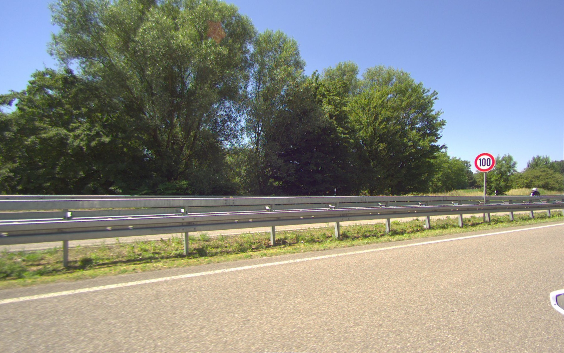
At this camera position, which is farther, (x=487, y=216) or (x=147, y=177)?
(x=147, y=177)

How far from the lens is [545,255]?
5969mm

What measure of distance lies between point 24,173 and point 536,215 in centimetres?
2729

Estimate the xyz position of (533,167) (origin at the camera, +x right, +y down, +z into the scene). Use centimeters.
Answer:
(5163, -216, 6002)

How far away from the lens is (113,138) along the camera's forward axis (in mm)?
18275

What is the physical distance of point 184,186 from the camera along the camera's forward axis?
66.9ft

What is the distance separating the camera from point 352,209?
25.9ft

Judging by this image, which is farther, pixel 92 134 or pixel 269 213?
pixel 92 134

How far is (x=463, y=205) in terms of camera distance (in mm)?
10711

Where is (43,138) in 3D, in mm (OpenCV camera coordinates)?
(-15050, -2390, 18046)

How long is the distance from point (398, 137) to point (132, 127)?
26.1 meters

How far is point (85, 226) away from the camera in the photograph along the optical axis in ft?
15.9

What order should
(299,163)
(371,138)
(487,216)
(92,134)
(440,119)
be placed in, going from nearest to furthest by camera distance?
(487,216) → (92,134) → (299,163) → (371,138) → (440,119)

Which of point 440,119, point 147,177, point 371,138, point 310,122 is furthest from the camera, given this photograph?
point 440,119

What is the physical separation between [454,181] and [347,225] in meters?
83.5

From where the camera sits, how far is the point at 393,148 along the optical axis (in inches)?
1280

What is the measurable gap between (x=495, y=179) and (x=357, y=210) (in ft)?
145

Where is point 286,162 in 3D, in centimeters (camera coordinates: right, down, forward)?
(23, -128, 2448)

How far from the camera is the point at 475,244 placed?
6671 mm

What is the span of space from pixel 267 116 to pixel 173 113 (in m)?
7.59

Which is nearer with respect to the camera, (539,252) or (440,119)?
(539,252)

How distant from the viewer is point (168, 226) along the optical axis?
5409 millimetres

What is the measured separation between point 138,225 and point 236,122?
21.4m
